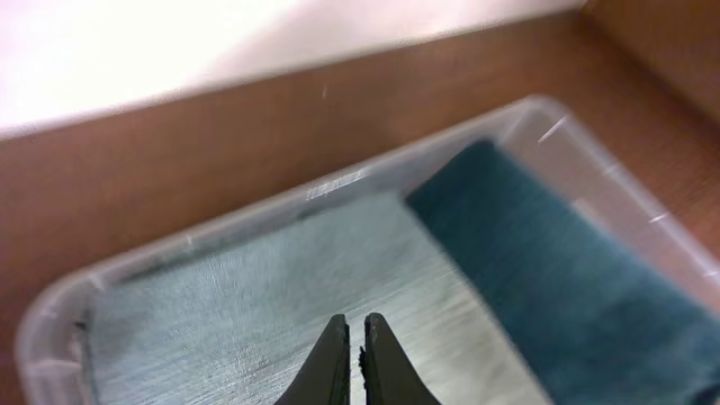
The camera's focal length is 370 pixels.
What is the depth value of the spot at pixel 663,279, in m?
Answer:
0.26 m.
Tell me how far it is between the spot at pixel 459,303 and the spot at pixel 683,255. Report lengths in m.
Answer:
0.20 m.
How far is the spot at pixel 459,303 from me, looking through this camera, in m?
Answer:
0.22 m.
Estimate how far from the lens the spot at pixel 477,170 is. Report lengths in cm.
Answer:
29 cm.
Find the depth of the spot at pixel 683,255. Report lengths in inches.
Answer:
11 in.
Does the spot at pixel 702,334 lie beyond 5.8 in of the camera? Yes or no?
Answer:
Yes.
